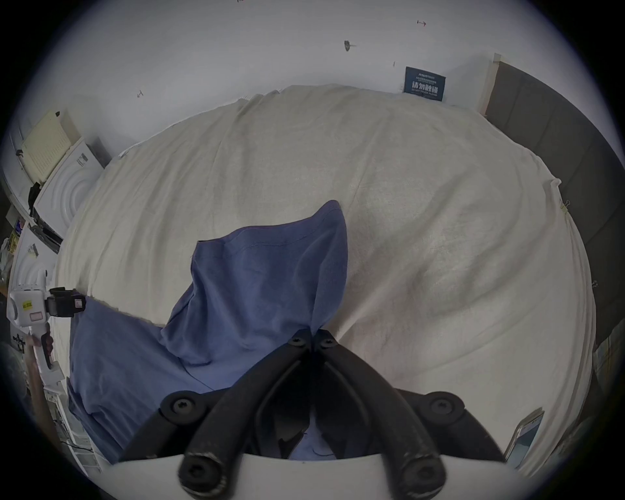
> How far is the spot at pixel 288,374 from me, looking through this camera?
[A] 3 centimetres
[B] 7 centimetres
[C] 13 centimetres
[B] 7 centimetres
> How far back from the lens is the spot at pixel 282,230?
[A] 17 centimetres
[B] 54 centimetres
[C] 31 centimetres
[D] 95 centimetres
[A] 17 centimetres
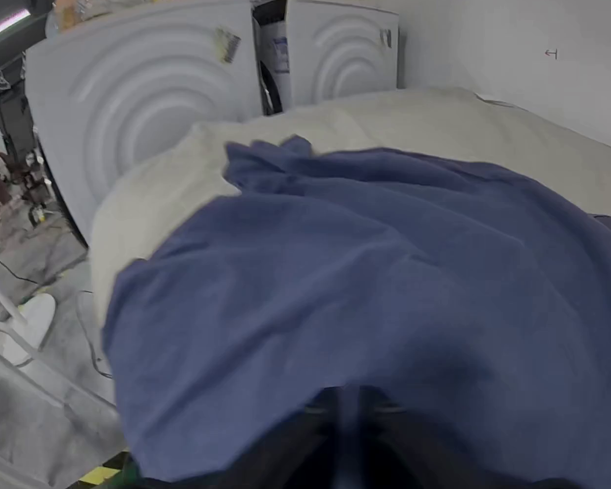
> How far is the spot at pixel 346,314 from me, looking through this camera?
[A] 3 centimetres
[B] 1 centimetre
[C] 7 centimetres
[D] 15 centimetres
[D] 15 centimetres
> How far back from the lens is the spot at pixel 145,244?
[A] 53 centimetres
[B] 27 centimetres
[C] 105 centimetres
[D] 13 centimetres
[B] 27 centimetres
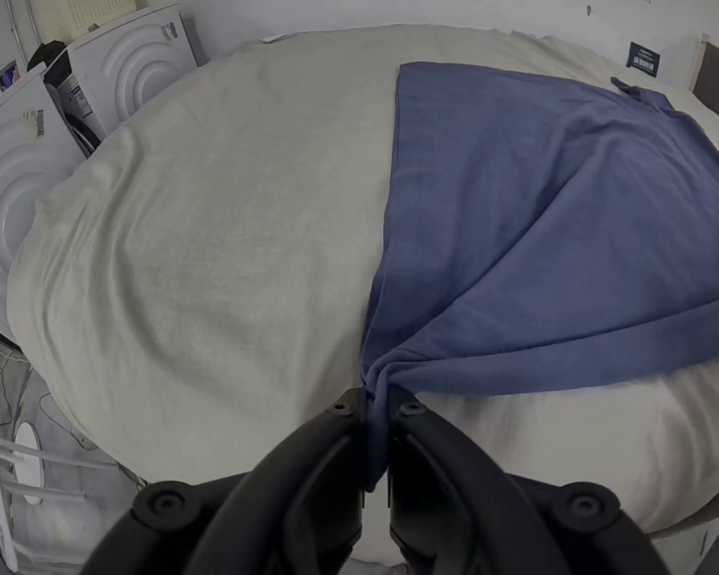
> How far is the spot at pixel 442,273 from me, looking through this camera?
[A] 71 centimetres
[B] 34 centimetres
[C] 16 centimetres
[C] 16 centimetres
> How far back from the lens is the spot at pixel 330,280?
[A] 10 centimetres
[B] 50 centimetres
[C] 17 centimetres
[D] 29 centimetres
[C] 17 centimetres
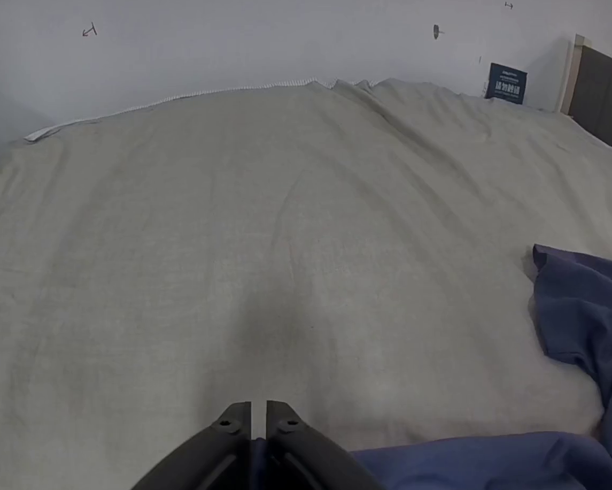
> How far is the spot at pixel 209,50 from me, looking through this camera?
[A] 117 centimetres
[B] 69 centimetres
[B] 69 centimetres
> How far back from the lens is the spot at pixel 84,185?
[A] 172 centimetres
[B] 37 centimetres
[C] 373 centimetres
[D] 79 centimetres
[B] 37 centimetres
